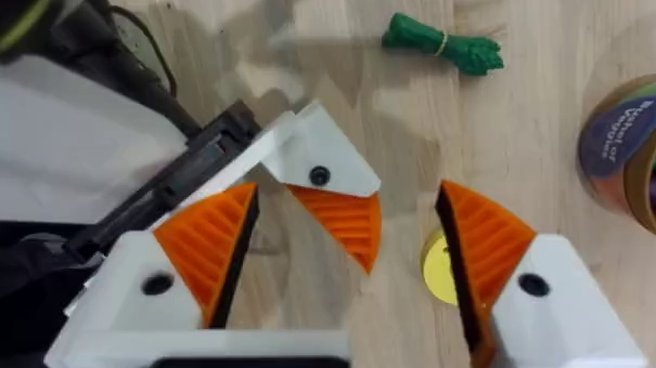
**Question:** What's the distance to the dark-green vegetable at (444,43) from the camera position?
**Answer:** About 32.4cm.

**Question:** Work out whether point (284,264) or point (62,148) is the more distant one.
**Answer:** Point (284,264) is farther.

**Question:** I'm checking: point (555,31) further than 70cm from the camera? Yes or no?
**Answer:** no

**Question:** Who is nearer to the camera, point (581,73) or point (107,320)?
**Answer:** Point (107,320), it seems.

